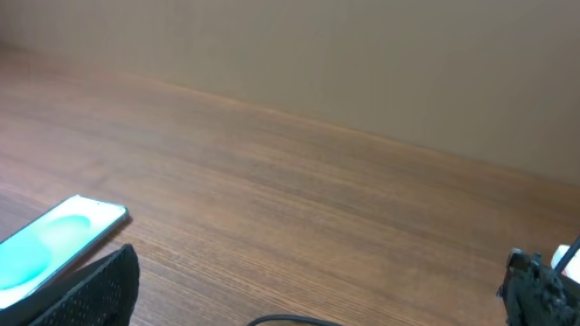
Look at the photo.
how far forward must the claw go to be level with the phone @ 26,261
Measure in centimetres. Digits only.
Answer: 16.2
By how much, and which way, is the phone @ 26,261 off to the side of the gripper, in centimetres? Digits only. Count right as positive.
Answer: -24.4
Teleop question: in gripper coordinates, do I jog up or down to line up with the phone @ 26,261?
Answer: down
